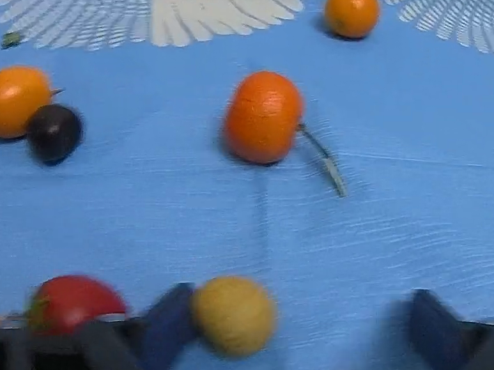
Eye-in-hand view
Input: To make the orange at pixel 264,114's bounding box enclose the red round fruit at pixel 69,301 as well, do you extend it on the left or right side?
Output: Left.
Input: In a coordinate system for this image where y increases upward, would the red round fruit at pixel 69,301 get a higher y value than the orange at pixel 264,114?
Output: No.
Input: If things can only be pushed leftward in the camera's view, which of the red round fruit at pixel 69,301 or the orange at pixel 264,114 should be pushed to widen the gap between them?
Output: The red round fruit.
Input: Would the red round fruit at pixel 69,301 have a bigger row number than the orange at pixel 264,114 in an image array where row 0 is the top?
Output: Yes.
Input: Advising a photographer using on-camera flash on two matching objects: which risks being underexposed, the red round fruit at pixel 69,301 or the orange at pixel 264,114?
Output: The orange.
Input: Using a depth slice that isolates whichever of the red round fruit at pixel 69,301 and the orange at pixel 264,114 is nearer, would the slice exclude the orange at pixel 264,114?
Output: Yes.
